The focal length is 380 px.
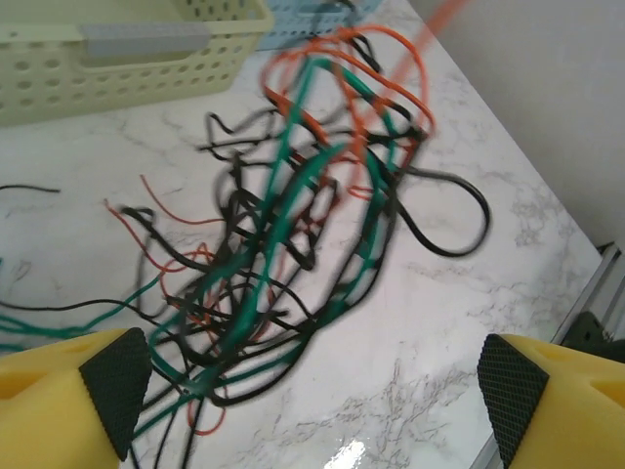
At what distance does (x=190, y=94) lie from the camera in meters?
0.318

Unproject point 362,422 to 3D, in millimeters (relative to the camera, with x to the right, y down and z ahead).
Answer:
(37, 134, 269)

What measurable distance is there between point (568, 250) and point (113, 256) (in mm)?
561

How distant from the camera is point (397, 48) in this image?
0.548m

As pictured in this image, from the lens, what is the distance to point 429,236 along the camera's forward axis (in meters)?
0.394

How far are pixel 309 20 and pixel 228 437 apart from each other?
1.236ft

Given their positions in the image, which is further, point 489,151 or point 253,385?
point 489,151

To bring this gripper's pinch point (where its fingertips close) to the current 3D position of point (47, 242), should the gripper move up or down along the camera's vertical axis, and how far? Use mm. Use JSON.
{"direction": "up", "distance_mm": 24}

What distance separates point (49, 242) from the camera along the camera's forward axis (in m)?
0.225

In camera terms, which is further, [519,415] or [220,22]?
[220,22]

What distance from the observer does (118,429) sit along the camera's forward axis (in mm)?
84

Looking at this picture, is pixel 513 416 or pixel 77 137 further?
pixel 77 137

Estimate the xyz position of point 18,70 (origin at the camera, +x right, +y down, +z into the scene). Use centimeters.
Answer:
(-16.0, -8.9, 20.6)

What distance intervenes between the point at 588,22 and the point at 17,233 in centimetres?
71.8

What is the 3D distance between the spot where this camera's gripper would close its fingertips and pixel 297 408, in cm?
17.9

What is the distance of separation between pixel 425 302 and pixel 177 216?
22.8 centimetres

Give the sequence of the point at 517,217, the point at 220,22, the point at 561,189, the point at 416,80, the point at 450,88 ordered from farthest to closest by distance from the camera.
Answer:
the point at 561,189, the point at 450,88, the point at 416,80, the point at 517,217, the point at 220,22

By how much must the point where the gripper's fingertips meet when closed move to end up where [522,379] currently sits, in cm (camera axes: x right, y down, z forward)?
(4.2, 0.0, -1.8)

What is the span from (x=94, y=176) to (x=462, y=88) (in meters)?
0.545

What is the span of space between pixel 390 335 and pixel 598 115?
1.695 ft

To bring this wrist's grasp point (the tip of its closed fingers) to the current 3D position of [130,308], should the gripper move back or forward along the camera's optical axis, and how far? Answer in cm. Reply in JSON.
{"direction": "forward", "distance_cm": 13.5}

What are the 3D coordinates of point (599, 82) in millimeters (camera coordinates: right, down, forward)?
(423, -221, 553)

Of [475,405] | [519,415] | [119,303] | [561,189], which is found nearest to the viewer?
[519,415]

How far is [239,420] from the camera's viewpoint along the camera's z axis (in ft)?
0.761

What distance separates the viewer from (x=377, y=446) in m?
0.266

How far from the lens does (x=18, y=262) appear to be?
0.213m

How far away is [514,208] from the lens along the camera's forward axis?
50.2 centimetres
